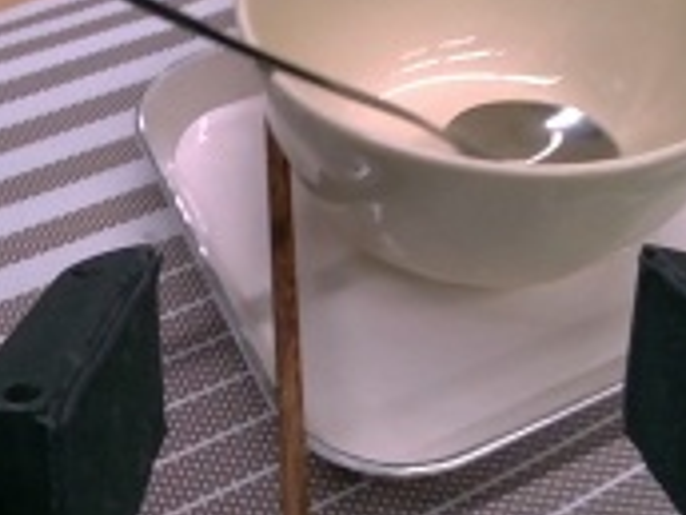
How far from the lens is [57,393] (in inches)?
2.72

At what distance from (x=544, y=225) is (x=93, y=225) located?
0.128 metres

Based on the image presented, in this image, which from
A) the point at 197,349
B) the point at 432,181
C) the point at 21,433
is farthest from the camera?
the point at 197,349

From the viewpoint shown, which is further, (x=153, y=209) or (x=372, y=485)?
(x=153, y=209)

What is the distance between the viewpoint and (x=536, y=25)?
24.7 cm

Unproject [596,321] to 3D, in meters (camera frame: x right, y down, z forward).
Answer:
(0.062, 0.016, 0.215)

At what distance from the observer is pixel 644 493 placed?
0.618 ft

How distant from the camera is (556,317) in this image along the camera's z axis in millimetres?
217

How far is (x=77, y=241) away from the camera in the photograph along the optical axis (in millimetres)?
236

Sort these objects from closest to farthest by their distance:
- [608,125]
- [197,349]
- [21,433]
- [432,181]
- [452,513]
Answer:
[21,433], [432,181], [452,513], [197,349], [608,125]

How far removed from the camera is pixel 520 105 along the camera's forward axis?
0.796 ft

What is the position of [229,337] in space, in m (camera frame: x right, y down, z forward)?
(-0.028, 0.020, 0.215)

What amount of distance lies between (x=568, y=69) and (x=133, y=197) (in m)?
0.129

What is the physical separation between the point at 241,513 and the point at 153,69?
0.158 metres

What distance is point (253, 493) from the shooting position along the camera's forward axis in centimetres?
18.8

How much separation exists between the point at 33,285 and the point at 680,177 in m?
0.158

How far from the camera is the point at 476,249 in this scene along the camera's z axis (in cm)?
18.5

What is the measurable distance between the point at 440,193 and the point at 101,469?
0.340 feet

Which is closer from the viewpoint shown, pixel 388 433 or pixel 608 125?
pixel 388 433

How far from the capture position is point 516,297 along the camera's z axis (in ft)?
0.722

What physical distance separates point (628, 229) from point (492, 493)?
0.063 m

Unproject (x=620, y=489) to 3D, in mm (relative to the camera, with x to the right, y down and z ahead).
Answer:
(60, 50, 189)

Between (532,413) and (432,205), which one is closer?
(432,205)
